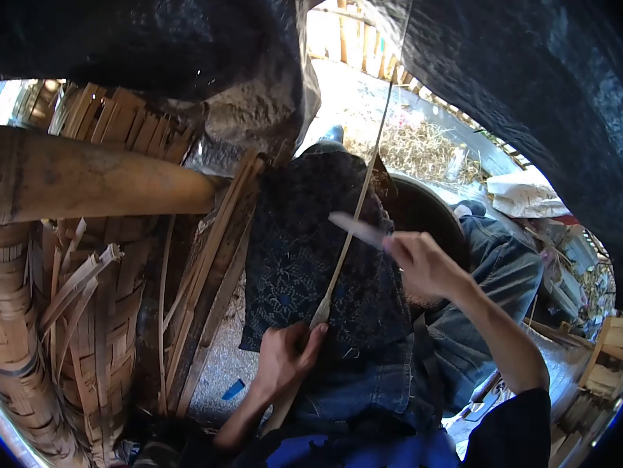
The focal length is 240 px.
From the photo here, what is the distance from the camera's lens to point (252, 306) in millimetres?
356

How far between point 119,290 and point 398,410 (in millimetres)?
494

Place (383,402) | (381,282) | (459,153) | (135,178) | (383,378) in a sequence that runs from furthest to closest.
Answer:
(459,153) → (381,282) → (383,378) → (383,402) → (135,178)

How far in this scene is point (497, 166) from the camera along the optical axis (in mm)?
878

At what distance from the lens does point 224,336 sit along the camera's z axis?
1.598 ft

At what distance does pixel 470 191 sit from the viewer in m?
0.942

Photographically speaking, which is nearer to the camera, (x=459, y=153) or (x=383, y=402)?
(x=383, y=402)

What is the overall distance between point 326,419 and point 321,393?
0.137 feet

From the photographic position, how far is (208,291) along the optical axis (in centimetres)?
47.0

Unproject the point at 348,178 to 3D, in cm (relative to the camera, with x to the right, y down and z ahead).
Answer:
(6.2, -9.2, 38.5)

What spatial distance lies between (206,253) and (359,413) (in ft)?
1.317

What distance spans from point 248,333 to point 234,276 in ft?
0.487

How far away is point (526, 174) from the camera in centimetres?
70.9

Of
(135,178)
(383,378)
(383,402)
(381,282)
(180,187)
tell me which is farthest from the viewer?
(381,282)

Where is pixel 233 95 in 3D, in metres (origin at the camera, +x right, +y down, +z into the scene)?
(-0.195, -0.349, 0.509)

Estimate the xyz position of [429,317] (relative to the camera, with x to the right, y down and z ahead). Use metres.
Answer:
(0.232, 0.163, 0.407)

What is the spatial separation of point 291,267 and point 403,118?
0.917 m

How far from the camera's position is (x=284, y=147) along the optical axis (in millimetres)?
424

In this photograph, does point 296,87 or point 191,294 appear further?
point 191,294

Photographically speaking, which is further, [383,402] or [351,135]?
[351,135]

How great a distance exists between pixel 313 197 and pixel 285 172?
0.070 m

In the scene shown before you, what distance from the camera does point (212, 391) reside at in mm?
497

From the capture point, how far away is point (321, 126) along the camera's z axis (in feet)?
3.217
